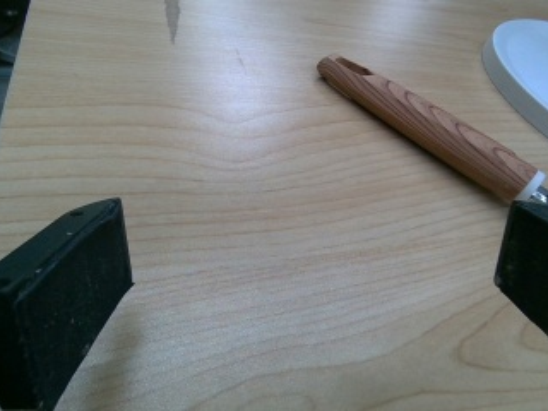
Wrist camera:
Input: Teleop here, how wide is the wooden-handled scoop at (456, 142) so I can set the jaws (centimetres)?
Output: around 2 centimetres
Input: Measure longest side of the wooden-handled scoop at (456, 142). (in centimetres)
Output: around 12 centimetres
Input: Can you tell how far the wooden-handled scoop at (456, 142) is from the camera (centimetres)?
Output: around 17 centimetres
